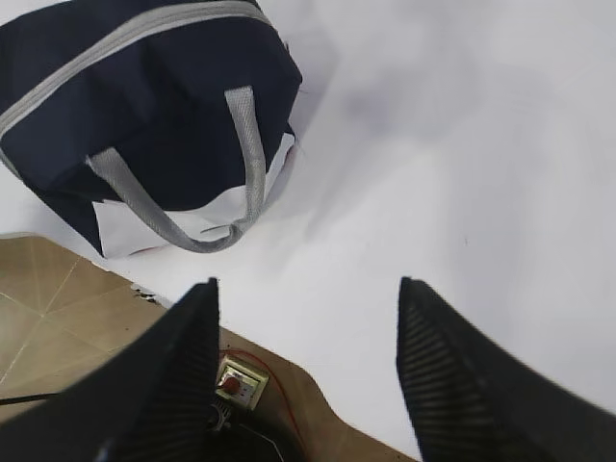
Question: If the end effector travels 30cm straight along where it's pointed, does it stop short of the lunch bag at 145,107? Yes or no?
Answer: No

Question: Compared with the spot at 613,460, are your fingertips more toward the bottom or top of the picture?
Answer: Top

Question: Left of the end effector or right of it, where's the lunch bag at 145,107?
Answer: left

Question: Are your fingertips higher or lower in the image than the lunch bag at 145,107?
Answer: Lower

